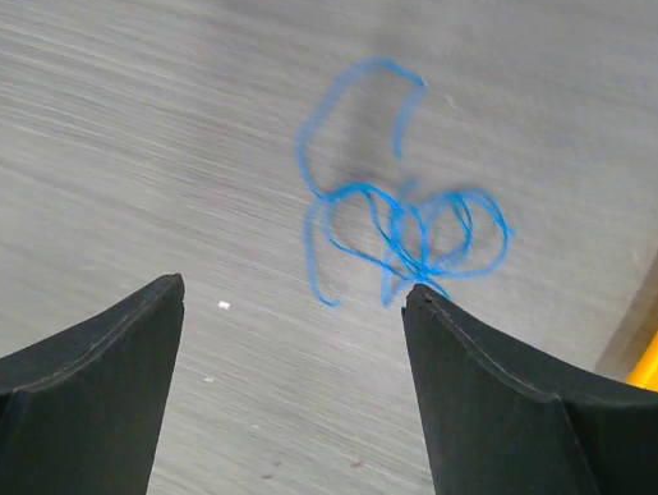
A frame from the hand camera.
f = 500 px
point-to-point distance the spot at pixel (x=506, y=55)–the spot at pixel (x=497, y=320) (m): 0.160
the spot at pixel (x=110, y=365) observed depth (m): 0.092
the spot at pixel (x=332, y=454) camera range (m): 0.370
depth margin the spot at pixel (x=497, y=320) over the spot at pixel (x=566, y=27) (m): 0.047
